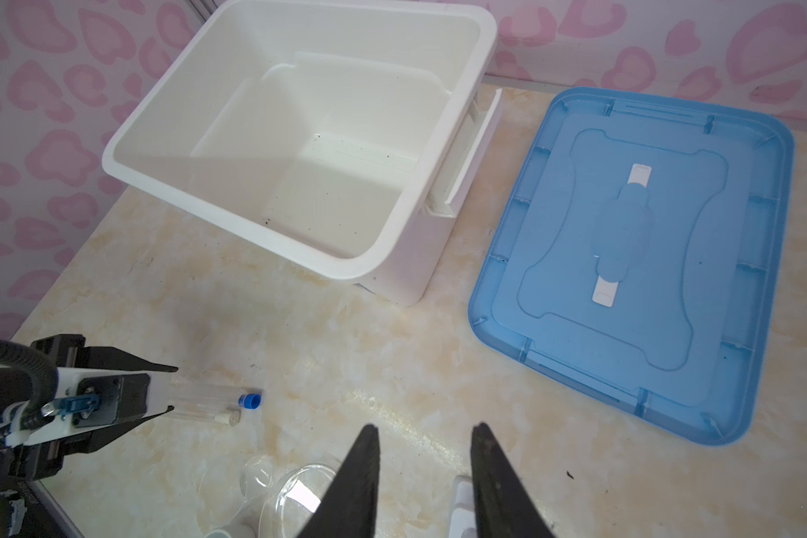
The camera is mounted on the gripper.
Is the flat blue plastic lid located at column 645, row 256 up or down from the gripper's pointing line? down
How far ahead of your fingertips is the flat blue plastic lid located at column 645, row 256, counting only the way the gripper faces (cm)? 21.8 cm
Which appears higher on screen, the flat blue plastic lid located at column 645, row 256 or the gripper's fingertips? the flat blue plastic lid located at column 645, row 256
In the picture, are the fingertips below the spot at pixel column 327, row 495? no
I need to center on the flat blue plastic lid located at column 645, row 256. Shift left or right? right
